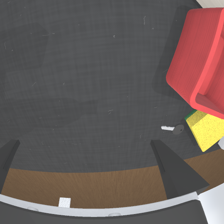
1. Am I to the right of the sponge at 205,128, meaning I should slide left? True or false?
false
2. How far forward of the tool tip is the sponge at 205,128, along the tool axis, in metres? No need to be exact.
0.07 m
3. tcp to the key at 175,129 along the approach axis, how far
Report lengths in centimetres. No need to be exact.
10 cm
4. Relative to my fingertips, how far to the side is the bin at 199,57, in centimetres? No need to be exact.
12 cm to the right
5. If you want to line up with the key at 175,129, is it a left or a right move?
right
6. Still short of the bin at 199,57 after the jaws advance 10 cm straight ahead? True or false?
false
